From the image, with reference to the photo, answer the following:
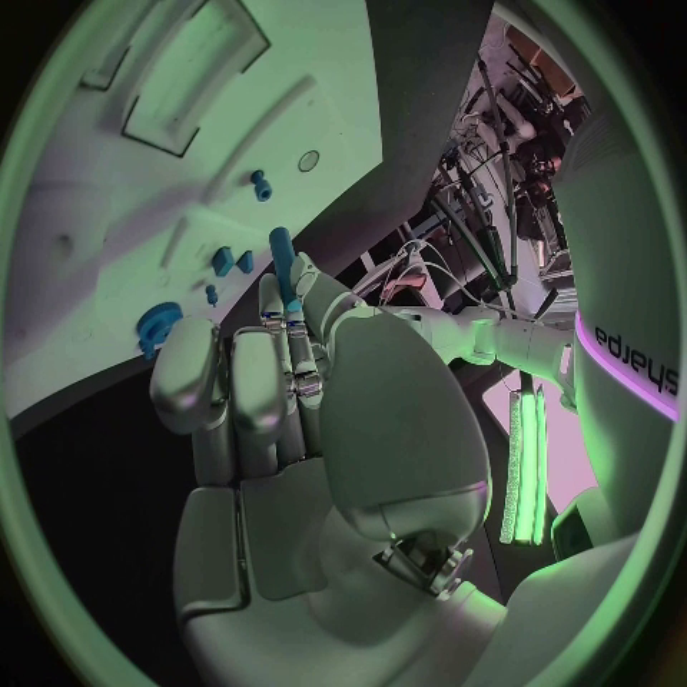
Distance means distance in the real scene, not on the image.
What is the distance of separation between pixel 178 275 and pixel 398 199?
0.43 metres

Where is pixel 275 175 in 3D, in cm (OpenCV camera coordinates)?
(-5.5, -11.8, 14.0)

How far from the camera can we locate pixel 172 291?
16.9 cm

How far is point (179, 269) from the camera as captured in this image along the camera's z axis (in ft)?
0.49

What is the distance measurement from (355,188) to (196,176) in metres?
0.22

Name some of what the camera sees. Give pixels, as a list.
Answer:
- pin (284, 268)
- board (171, 188)

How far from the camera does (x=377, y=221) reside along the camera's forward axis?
16.91 inches

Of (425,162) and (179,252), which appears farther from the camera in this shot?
(425,162)

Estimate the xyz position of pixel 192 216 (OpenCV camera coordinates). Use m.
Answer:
(-0.120, -0.083, 0.119)

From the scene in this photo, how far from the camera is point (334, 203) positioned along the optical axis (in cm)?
25.3

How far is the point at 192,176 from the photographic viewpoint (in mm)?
93

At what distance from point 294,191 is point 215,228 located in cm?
8.5

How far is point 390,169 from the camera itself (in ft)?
0.82

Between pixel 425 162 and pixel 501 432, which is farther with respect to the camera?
pixel 501 432

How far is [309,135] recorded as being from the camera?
4.85 inches

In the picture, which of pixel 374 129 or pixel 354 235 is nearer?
pixel 374 129

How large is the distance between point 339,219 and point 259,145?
0.23 m

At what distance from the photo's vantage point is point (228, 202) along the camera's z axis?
0.434ft
